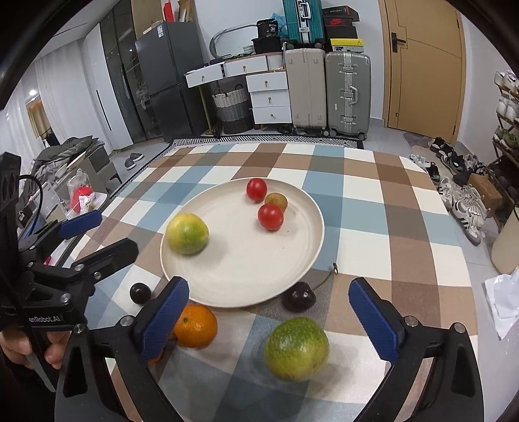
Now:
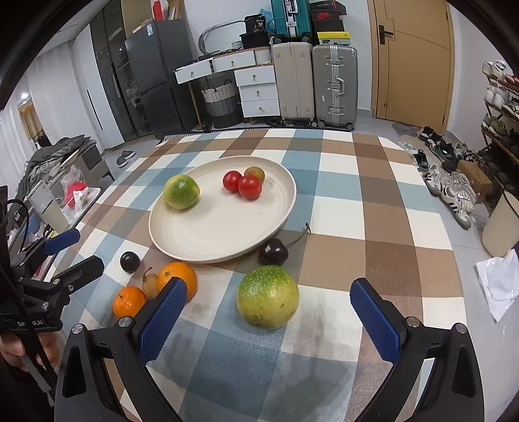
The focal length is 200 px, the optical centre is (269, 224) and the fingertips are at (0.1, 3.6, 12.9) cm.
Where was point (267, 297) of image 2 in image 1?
[300, 358]
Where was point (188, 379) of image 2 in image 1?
out of view
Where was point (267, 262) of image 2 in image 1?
[293, 309]
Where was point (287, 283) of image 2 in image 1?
[320, 342]
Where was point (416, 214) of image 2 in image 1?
[440, 249]
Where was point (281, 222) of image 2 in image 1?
[310, 265]
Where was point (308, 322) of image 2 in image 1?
[335, 370]
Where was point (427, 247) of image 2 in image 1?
[449, 286]
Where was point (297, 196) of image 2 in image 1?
[325, 232]
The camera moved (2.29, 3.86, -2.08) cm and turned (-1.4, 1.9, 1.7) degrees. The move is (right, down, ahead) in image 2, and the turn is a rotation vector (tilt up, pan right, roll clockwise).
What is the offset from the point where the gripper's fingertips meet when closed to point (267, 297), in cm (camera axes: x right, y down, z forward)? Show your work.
Match in image 1: (300, 358)
Lens distortion: too large to triangulate
Depth ≈ 14.3 cm
Right of the camera ≈ -0.2 cm
Down from the camera ≈ 5.4 cm
From the fingertips = (right, down, depth) - fingertips = (-0.2, 5.4, 14.3) - (0.1, 3.6, 12.9) = (-0.3, 1.8, 1.4) cm
Is that point where the fingertips would close? no
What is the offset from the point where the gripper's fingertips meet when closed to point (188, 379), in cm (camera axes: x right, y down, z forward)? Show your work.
Match in image 1: out of view, so can't triangulate
Depth ≈ 13.8 cm
Right of the camera ≈ -7.8 cm
Down from the camera ≈ 15.1 cm
From the fingertips = (right, down, depth) - fingertips = (-7.8, 15.1, 13.8) - (0.1, 3.6, 12.9) = (-7.9, 11.5, 0.9) cm
Is that point where the fingertips would close? no
